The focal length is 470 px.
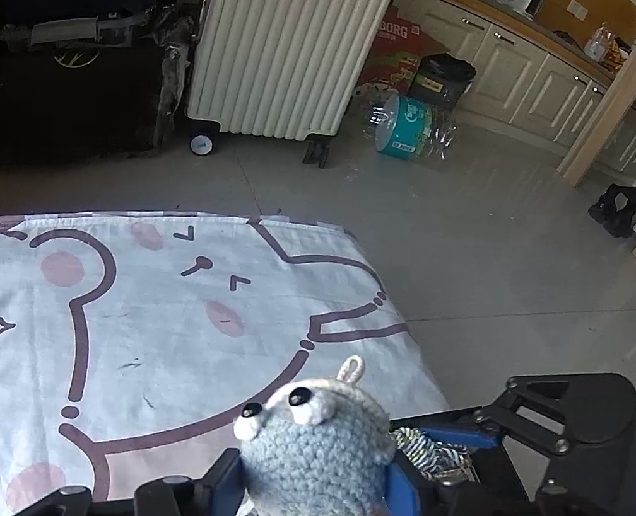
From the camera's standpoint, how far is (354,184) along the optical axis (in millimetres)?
1091

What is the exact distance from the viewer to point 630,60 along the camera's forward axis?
1.497 metres

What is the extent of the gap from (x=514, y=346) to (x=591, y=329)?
0.334 meters

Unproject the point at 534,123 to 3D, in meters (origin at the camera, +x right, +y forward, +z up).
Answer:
(0.952, 1.908, 0.644)

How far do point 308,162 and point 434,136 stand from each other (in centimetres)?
37.5

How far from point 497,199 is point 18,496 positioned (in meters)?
1.361

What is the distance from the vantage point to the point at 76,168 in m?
0.830

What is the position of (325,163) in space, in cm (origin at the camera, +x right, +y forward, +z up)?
(1.8, 108.9, 22.2)

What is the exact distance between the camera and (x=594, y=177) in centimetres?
201.2

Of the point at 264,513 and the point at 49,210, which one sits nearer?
the point at 264,513

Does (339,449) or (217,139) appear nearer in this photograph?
(339,449)

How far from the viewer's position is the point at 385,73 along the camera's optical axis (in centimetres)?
131.3

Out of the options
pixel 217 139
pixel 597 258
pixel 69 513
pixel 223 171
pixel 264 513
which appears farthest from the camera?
pixel 597 258

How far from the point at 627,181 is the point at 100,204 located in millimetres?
2623

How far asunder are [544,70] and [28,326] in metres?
2.007

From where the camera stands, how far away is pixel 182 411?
0.352 metres

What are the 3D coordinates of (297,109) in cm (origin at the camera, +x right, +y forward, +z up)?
(-4.4, 100.2, 33.0)

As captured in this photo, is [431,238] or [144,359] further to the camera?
[431,238]

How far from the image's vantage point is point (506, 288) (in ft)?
3.232

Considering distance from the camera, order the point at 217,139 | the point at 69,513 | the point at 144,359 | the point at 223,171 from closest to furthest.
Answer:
the point at 69,513
the point at 144,359
the point at 223,171
the point at 217,139

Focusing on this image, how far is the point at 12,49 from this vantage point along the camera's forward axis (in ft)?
2.236

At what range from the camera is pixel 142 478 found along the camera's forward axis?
0.298m

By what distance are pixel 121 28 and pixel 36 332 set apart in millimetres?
654
